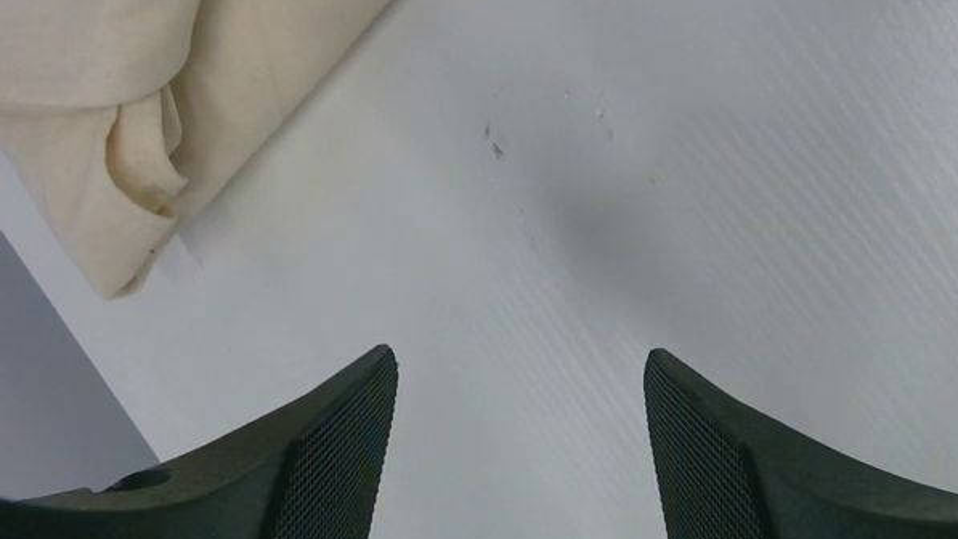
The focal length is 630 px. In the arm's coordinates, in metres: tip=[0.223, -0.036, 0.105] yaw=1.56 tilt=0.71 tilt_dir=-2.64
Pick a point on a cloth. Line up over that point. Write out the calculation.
Cloth: pixel (162, 48)
Spot straight below the gripper: (620, 267)
Error right in the image ≈ -0.135 m
Error up in the image ≈ 0.075 m
Image right, in the arm's axes = (cos(yaw), sin(yaw)) = (cos(1.56), sin(1.56)) = (0.011, 1.000)
Image up, in the arm's axes = (-sin(yaw), cos(yaw)) = (-1.000, 0.011)
Move = error right × image right + error up × image up = -0.135 × (0.011, 1.000) + 0.075 × (-1.000, 0.011) = (-0.076, -0.134) m
New position = tip + move = (0.223, -0.036) + (-0.076, -0.134) = (0.147, -0.170) m
Length of the move = √((-0.076)² + (-0.134)²) = 0.154 m
Lined up already (within 0.02 m)? 0.154 ≥ 0.02, so no
